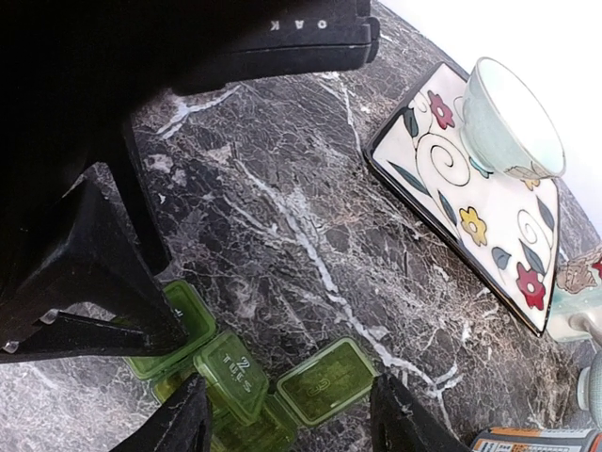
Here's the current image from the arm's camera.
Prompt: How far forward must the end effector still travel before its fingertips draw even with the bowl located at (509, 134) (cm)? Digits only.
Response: 13.1

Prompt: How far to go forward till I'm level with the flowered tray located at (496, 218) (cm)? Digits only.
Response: 15.3

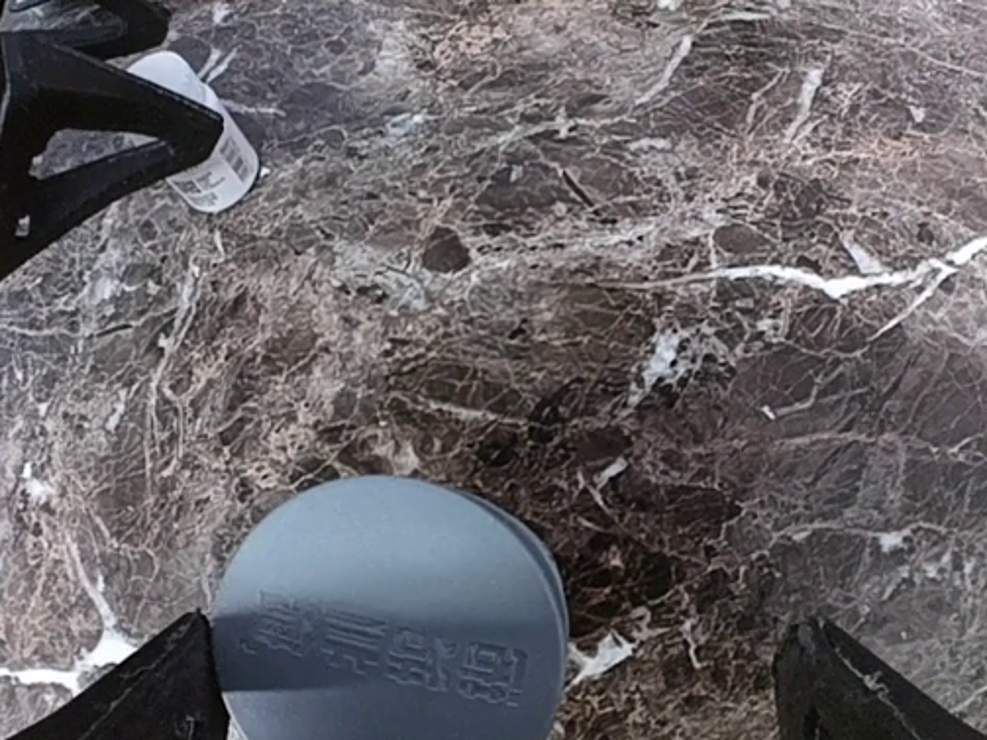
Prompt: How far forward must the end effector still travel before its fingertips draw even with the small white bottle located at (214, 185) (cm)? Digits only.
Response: 15.5

